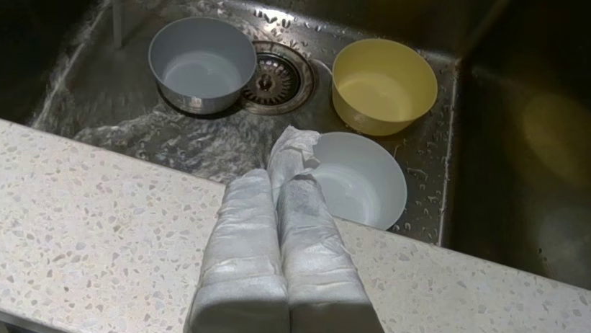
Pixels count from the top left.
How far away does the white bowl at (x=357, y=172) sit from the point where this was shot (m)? 0.496 meters
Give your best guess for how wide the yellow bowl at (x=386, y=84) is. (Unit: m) 0.114 meters
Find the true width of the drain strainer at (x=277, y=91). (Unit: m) 0.072 meters
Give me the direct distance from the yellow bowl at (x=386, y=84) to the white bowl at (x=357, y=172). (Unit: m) 0.132 meters
